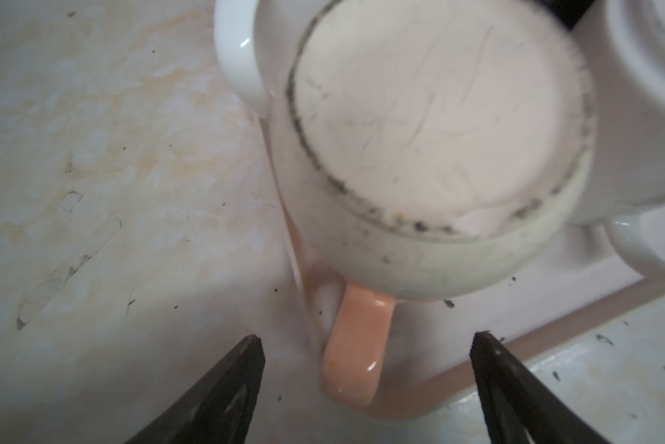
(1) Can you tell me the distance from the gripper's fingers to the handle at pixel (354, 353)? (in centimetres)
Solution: 1.5 cm
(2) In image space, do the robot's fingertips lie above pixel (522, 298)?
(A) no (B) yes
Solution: A
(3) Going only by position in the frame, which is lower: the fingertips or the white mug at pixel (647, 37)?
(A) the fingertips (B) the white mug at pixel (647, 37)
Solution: A
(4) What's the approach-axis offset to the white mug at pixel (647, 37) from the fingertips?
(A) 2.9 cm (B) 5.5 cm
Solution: A
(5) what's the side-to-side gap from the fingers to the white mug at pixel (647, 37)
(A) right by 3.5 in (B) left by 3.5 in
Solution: A
